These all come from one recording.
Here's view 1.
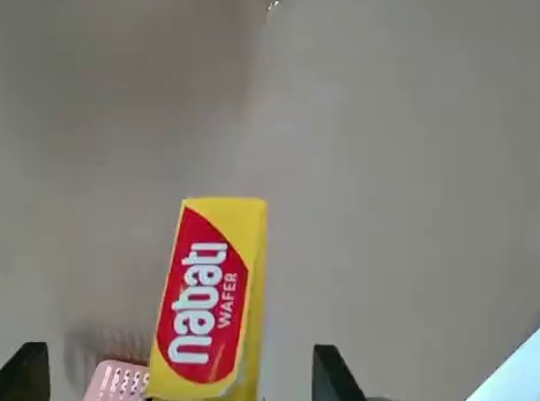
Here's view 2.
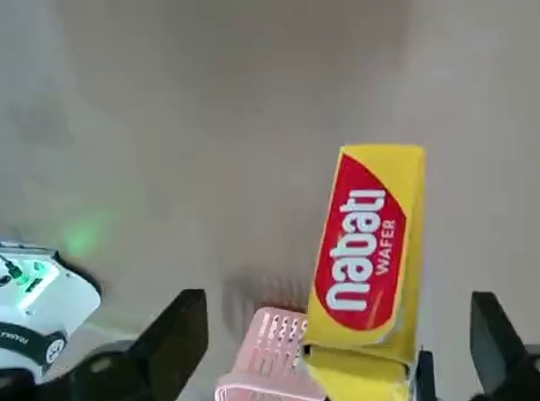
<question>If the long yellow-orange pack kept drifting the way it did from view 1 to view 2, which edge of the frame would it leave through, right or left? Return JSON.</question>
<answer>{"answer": "right"}</answer>
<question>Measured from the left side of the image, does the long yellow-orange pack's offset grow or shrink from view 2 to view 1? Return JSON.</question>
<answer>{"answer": "shrink"}</answer>
